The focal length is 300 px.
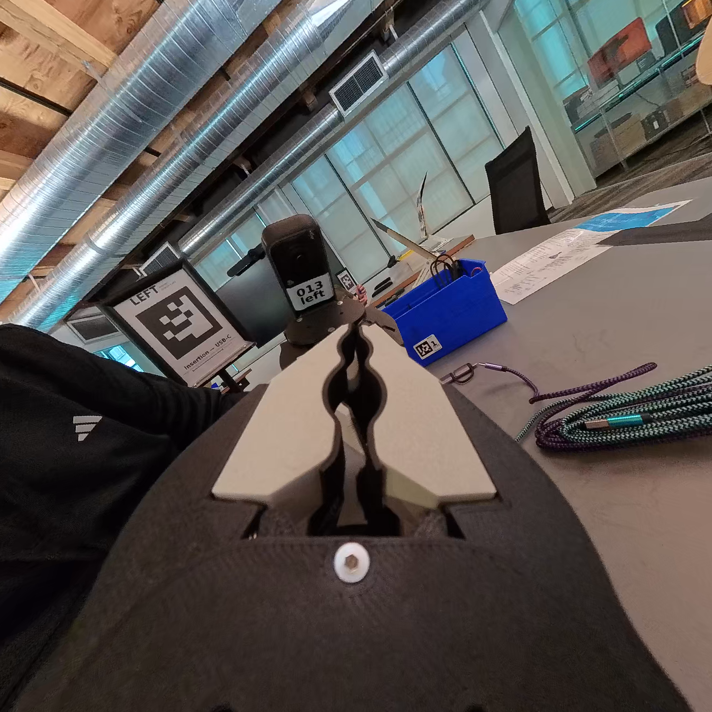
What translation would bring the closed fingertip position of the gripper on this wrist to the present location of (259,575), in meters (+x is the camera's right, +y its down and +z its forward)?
(-0.016, 0.050, -0.105)

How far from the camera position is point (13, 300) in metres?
3.587

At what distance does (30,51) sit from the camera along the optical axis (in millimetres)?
2103

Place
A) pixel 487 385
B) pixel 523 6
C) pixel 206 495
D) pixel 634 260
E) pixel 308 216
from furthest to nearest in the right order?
pixel 523 6
pixel 634 260
pixel 487 385
pixel 308 216
pixel 206 495

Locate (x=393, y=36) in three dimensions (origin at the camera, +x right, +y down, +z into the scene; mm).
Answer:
(474, -4022, 3765)

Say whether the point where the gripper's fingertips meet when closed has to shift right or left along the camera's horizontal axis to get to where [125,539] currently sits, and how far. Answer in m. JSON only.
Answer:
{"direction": "left", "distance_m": 0.044}

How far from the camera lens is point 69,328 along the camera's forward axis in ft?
14.517

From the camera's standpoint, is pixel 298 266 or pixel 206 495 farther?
pixel 298 266

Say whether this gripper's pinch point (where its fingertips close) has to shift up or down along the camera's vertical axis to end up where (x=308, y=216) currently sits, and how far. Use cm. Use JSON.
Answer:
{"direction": "up", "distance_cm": 9.0}

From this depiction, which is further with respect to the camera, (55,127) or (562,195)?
(562,195)

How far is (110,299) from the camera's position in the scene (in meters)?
0.757

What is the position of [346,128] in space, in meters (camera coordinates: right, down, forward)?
(-0.150, -3.470, 4.556)

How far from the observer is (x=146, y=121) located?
7.785 ft

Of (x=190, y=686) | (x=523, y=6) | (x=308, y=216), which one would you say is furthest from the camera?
(x=523, y=6)

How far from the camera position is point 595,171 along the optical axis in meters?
4.111

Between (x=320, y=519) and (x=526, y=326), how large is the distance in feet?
1.212

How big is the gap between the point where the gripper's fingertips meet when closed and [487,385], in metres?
0.266

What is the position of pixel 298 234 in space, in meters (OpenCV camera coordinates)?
(-0.042, -0.089, 0.219)

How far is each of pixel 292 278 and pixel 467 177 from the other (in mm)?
5484

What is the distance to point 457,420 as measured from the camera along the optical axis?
82 mm

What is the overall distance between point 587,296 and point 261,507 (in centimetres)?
47.6

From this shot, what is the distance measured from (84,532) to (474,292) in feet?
1.787

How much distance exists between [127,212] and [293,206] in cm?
241.0

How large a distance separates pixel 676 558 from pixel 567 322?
29.0 centimetres

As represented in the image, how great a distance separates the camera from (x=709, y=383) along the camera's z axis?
18.3 cm

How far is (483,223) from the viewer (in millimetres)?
4778
